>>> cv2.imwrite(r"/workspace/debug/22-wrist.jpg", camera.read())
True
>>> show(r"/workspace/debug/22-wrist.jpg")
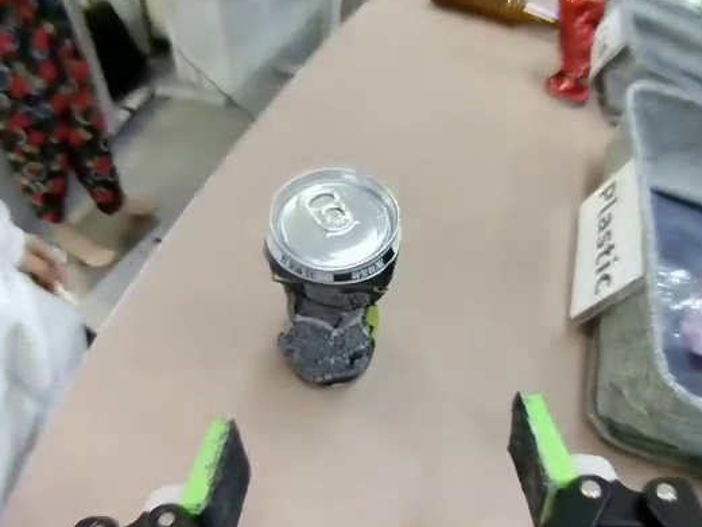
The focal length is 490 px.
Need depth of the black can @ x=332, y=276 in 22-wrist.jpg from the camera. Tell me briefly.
19 cm.
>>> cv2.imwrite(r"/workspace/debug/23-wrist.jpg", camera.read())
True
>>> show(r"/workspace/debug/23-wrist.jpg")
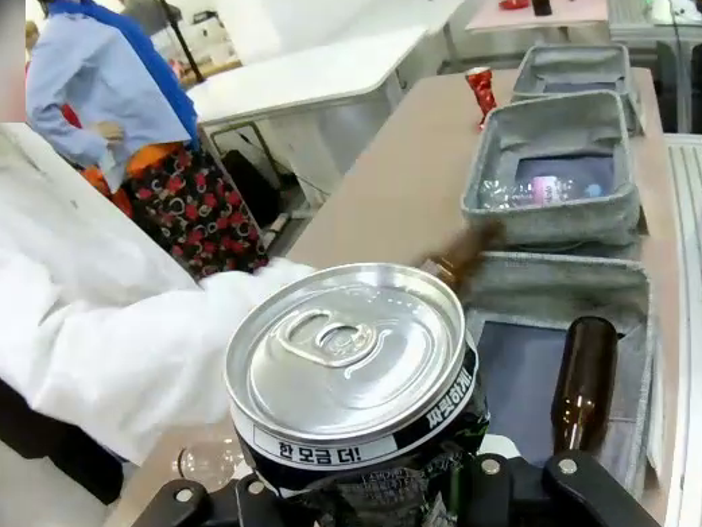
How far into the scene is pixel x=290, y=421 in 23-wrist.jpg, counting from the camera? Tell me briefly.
Roughly 9 cm.
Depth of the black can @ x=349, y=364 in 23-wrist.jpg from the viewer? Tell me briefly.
I'd say 10 cm.
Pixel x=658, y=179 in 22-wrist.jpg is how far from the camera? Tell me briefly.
Roughly 38 cm from the viewpoint.
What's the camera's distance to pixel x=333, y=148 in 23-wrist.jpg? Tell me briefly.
Pixel x=333, y=148 in 23-wrist.jpg sits about 233 cm away.
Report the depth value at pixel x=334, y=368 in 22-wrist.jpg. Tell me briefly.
I'd say 27 cm.
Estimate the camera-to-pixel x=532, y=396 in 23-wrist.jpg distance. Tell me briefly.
46 cm.
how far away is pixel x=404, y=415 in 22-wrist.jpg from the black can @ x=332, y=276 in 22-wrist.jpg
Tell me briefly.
My estimate is 13 cm.
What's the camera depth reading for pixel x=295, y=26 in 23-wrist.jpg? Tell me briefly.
About 208 cm.
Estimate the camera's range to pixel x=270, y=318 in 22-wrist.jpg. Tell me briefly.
Roughly 31 cm from the viewpoint.
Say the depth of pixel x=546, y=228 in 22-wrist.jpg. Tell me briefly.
Approximately 36 cm.
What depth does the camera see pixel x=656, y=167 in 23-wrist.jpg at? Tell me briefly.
Its depth is about 66 cm.
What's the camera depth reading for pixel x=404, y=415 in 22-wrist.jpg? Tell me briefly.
The camera is 27 cm from pixel x=404, y=415 in 22-wrist.jpg.
